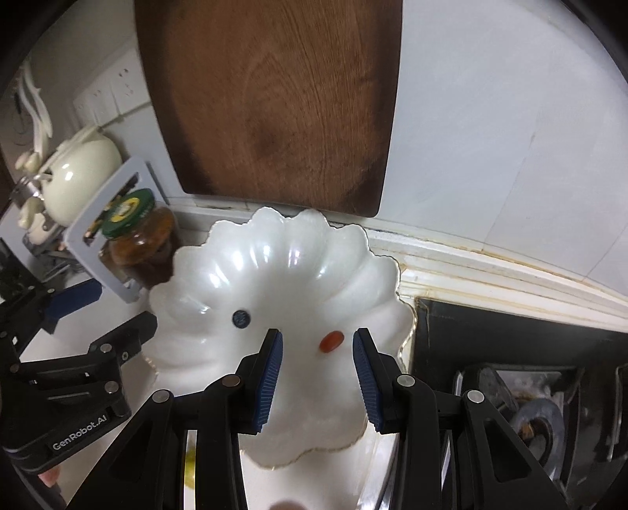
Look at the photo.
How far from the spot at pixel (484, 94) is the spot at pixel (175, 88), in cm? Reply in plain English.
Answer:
The actual distance between the spot at pixel (175, 88) and the spot at pixel (484, 94) is close to 30.1cm.
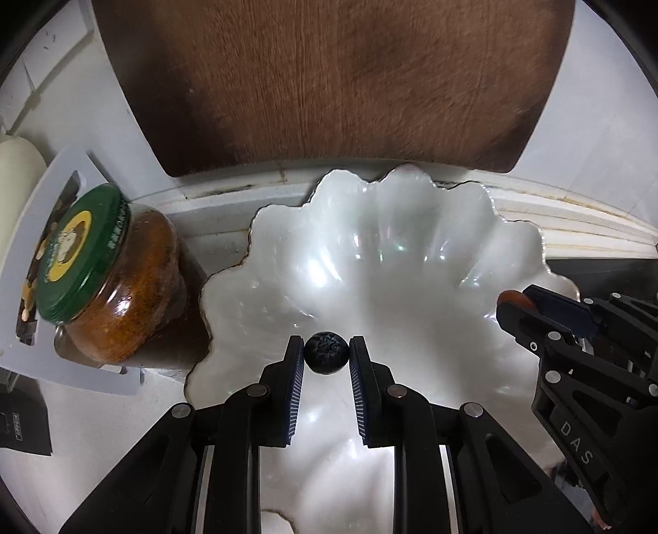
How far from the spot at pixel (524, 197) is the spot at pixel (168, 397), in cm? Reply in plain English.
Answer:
The actual distance between the spot at pixel (168, 397) and the spot at pixel (524, 197) is close to 41.5cm.
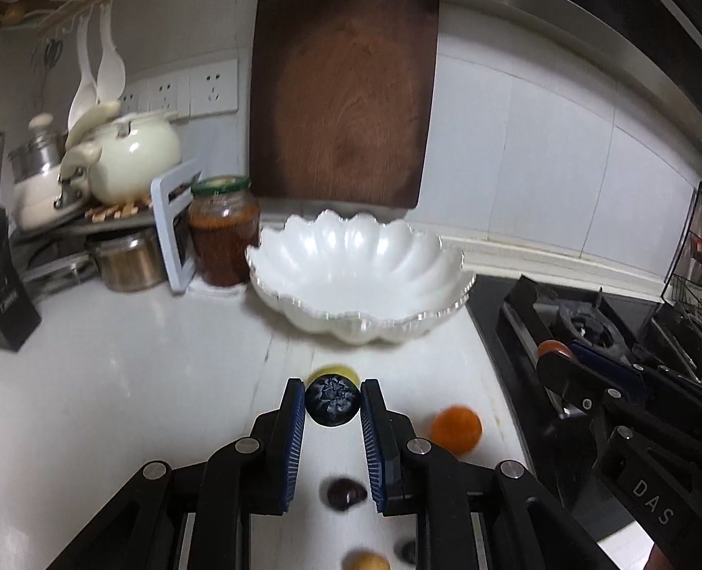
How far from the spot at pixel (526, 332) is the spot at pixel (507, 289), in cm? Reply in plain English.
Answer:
The actual distance between the spot at pixel (507, 289) and the spot at pixel (526, 332) is close to 13.6cm.
